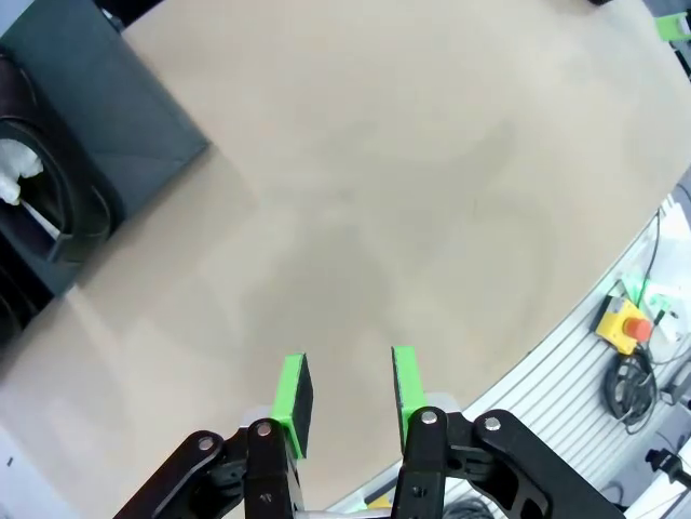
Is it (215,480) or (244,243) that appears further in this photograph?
(244,243)

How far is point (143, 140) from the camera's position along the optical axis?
29.8 centimetres

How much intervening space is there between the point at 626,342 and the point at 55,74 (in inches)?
33.22

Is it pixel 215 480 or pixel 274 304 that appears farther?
pixel 274 304

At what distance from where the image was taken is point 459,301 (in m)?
0.416

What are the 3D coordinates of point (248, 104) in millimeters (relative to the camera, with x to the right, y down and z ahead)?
(-103, -167, 373)

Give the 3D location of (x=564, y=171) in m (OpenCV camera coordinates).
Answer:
(0.264, -0.115, 0.419)

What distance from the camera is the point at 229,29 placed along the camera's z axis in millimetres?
363

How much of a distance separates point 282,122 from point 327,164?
0.212 ft

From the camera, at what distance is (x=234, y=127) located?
37.4 centimetres

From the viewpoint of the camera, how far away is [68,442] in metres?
0.374

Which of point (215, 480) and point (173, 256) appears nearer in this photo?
point (215, 480)

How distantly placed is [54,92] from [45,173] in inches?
3.19

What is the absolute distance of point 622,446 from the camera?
24.74 inches

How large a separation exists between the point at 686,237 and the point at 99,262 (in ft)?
3.239

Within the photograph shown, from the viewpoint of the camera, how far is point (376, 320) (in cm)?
40.6

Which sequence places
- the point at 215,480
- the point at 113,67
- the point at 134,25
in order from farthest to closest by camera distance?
the point at 134,25 > the point at 113,67 > the point at 215,480

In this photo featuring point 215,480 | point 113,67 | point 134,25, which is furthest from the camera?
point 134,25

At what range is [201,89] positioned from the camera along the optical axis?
36.6 centimetres

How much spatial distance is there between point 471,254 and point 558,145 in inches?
7.19

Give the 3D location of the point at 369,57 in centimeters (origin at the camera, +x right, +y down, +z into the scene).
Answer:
(2.3, -22.5, 38.3)

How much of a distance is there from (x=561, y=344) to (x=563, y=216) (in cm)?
27.3

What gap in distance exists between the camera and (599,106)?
1.378ft
